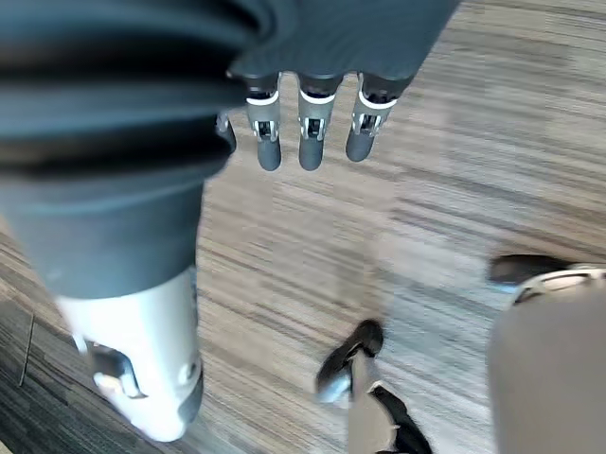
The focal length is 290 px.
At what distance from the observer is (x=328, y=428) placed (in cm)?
67.9

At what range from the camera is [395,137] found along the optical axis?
54.3 centimetres

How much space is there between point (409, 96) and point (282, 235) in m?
0.369

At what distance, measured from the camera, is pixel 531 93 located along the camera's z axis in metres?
0.460

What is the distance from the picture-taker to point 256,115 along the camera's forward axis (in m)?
0.139

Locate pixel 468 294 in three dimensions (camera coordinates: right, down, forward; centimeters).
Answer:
(33.2, 10.9, 54.9)

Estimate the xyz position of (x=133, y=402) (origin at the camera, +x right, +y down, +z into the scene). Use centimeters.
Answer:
(-4.8, 4.8, 8.4)

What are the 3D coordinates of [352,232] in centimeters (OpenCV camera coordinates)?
(12.0, -1.2, 59.8)

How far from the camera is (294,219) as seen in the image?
2.091 feet

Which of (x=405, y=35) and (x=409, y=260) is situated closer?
(x=405, y=35)

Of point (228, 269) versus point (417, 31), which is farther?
point (228, 269)

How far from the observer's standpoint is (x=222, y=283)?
72.0 cm

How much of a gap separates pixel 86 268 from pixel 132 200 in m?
0.020

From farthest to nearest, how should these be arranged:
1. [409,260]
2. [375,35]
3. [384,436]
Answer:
[409,260] → [384,436] → [375,35]

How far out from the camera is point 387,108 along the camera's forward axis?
12.8cm

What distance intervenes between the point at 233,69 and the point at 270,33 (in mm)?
10

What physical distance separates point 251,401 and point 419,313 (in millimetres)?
479

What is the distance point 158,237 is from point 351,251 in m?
0.563

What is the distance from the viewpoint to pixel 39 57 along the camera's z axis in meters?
0.039

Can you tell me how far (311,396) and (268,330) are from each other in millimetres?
187

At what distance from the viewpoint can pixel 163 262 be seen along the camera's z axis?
2.68 inches

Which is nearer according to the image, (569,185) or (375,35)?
(375,35)

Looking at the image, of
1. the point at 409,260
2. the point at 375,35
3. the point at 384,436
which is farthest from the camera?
the point at 409,260
